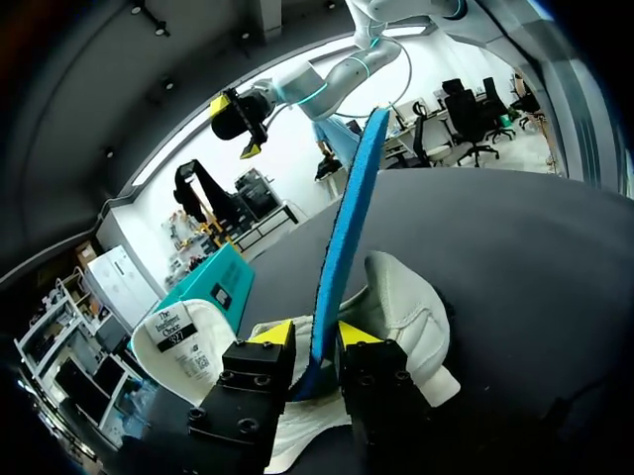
The depth of the point at (181, 142) is 2.5 meters.
The point at (206, 129) sits 2.6 meters from the camera.
In the depth comparison of the point at (488, 249) and the point at (161, 358), the closer one is the point at (161, 358).
